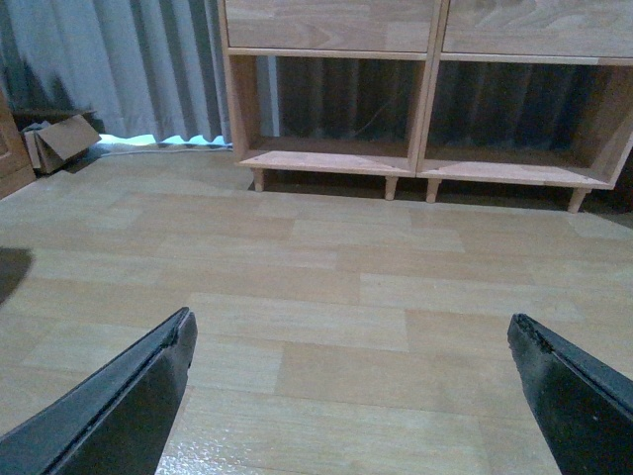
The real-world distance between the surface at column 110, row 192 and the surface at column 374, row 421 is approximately 1.19 m.
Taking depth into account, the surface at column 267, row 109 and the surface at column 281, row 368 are 1.14 m apart.
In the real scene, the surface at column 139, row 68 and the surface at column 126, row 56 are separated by 0.06 m, point to point.
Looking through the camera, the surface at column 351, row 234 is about 1.15 m away.
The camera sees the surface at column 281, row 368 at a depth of 0.73 m.
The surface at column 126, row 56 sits 1.57 m from the camera.
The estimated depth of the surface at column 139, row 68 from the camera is 1.59 m.
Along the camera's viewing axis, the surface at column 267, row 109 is 1.57 m out.
